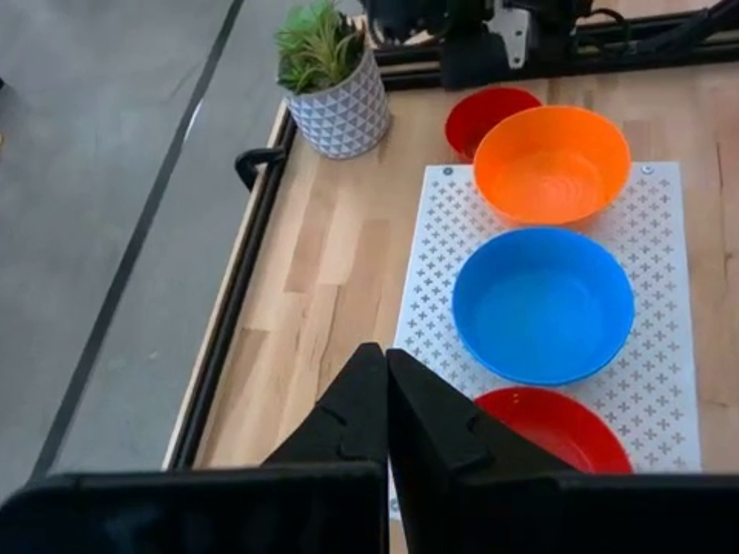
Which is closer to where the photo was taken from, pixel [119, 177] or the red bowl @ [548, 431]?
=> the red bowl @ [548, 431]
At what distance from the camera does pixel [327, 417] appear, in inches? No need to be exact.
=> 3 inches
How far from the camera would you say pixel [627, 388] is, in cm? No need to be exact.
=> 36 centimeters
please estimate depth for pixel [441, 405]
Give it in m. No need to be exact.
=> 0.08 meters
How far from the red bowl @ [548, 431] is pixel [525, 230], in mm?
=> 146 millimeters
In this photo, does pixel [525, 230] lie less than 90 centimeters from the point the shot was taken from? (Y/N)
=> Y
